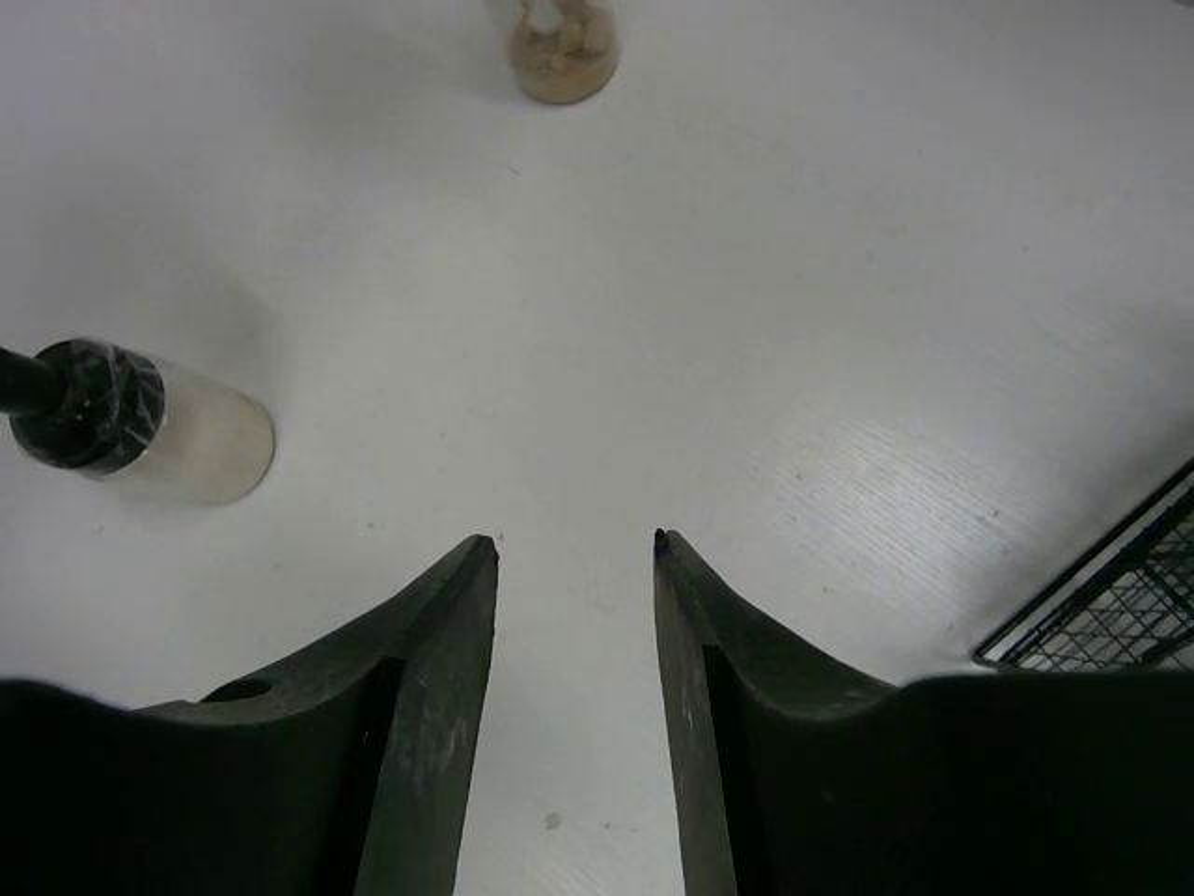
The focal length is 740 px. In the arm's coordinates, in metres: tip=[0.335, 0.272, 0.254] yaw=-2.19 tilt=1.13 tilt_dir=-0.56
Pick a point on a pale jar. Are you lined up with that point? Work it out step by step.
Pale jar: at (140, 426)
Spot straight below the gripper: (648, 604)
Offset right in the picture ≈ -0.211 m
Offset up in the picture ≈ 0.073 m
Picture right, in the arm's axes = (cos(yaw), sin(yaw)) = (cos(-2.19), sin(-2.19)) = (-0.580, -0.814)
Picture up, in the arm's axes = (-sin(yaw), cos(yaw)) = (0.814, -0.580)
Move = offset right × picture right + offset up × picture up = -0.211 × (-0.580, -0.814) + 0.073 × (0.814, -0.580) = (0.182, 0.129) m
Goal = tip + move = (0.335, 0.272) + (0.182, 0.129) = (0.517, 0.401) m
Length of the move = √(0.182² + 0.129²) = 0.223 m
Lined up (within 0.02 m)? 0.223 ≥ 0.02, so no
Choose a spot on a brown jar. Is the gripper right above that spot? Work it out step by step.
Brown jar: at (564, 47)
Spot straight below the gripper: (648, 604)
Offset right in the picture ≈ -0.033 m
Offset up in the picture ≈ 0.280 m
Picture right, in the arm's axes = (cos(yaw), sin(yaw)) = (cos(-2.19), sin(-2.19)) = (-0.580, -0.814)
Picture up, in the arm's axes = (-sin(yaw), cos(yaw)) = (0.814, -0.580)
Move = offset right × picture right + offset up × picture up = -0.033 × (-0.580, -0.814) + 0.280 × (0.814, -0.580) = (0.247, -0.136) m
Goal = tip + move = (0.335, 0.272) + (0.247, -0.136) = (0.582, 0.136) m
Length of the move = √(0.247² + (-0.136)²) = 0.282 m
Lined up (within 0.02 m)? 0.282 ≥ 0.02, so no
